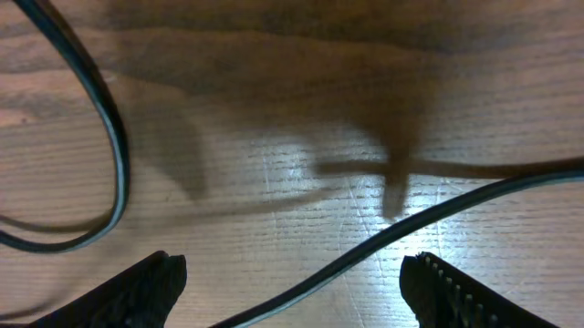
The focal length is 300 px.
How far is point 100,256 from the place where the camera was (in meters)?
0.14

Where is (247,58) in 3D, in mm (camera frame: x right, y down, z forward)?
(-14, -31, 88)

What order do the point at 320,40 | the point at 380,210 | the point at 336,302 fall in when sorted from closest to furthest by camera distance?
the point at 320,40, the point at 380,210, the point at 336,302

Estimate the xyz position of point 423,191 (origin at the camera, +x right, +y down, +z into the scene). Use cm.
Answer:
(4.4, 0.9, 10.1)

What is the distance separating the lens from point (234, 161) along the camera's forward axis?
10.5cm

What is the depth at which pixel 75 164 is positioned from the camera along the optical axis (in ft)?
0.37

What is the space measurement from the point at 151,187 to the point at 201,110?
0.04 meters

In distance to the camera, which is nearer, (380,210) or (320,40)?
(320,40)

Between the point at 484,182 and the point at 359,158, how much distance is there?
4.2 cm

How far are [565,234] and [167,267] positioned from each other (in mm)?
135

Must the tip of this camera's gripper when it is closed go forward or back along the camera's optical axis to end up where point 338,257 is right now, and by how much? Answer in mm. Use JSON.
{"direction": "forward", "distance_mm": 24}

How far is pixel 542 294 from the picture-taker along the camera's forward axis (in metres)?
0.12

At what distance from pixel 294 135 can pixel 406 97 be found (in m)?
0.04

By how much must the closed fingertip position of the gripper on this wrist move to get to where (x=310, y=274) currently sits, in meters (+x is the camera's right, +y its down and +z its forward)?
(0.008, 0.013, 0.030)

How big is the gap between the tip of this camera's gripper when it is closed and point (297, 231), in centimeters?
2.2

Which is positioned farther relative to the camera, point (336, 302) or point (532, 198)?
point (336, 302)

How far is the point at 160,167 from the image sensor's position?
0.360ft

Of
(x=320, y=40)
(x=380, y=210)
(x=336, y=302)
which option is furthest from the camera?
(x=336, y=302)

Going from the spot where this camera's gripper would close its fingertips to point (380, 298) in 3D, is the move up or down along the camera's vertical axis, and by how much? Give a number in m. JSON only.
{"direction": "down", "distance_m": 0.024}

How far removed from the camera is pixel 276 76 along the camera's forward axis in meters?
0.09

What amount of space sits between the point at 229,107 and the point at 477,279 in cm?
11.4

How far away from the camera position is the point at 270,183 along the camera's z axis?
107 millimetres

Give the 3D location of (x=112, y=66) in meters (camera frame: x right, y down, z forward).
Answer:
(-0.058, -0.031, 0.094)

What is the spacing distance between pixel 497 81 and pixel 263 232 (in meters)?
0.09

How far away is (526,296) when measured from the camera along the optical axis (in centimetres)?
11.7

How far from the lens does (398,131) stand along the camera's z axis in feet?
0.30

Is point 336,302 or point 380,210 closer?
point 380,210
